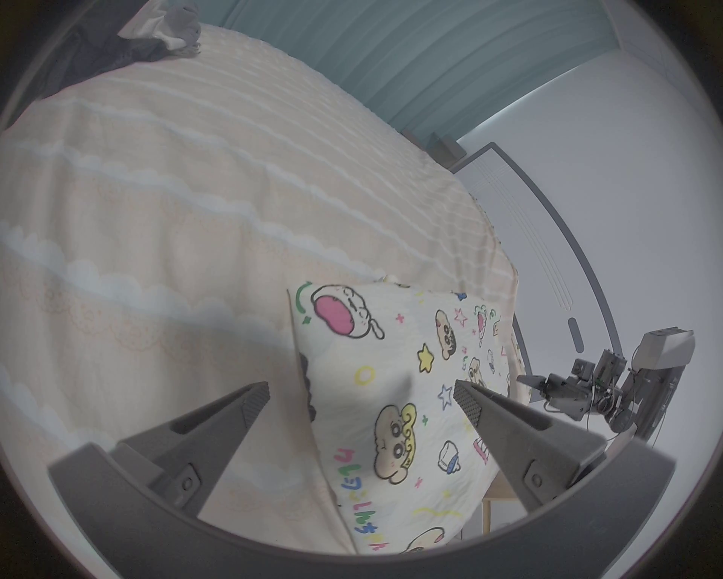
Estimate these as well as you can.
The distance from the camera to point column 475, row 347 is 21.6 centimetres.
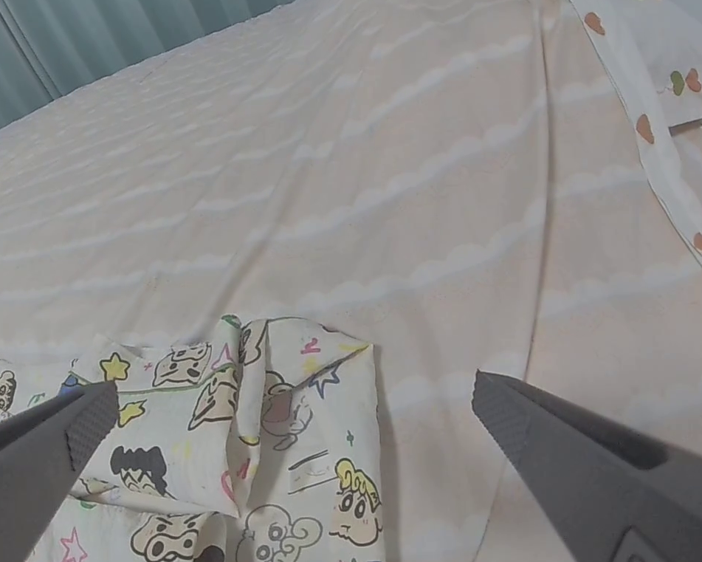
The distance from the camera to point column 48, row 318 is 33.7 centimetres.
